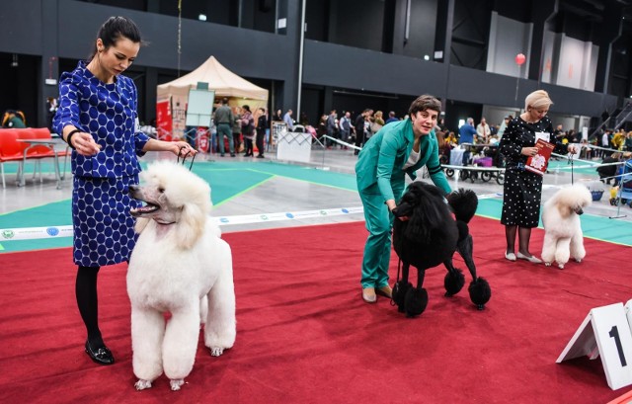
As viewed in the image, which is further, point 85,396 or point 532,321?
point 532,321

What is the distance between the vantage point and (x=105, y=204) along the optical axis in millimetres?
2252

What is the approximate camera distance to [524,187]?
15.4 ft

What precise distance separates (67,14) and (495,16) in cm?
2272

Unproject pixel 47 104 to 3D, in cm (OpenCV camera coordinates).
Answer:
(-778, -284, 1426)

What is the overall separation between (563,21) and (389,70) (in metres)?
16.0

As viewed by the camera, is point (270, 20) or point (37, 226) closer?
point (37, 226)

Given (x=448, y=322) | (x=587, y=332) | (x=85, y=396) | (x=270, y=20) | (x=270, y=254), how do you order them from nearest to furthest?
(x=85, y=396) < (x=587, y=332) < (x=448, y=322) < (x=270, y=254) < (x=270, y=20)

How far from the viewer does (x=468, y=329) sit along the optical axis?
3.17m

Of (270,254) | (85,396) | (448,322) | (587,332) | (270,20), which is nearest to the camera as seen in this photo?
(85,396)

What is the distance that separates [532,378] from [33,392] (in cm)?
241

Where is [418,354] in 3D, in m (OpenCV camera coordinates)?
(0.57, 0.86, 2.76)

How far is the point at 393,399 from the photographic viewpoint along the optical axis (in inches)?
89.0

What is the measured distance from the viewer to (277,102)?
64.0 ft

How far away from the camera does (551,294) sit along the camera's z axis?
394 centimetres

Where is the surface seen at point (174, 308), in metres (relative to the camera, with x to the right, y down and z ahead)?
(-0.61, 0.46, 2.11)

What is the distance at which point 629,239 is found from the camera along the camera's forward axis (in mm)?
6348

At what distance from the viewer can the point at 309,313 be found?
10.7 ft

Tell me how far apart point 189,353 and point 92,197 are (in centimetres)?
83

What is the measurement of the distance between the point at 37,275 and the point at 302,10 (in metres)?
16.6

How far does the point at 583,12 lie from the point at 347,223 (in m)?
32.4

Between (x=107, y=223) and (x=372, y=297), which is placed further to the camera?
(x=372, y=297)

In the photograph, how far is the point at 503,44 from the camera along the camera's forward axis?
95.3 ft
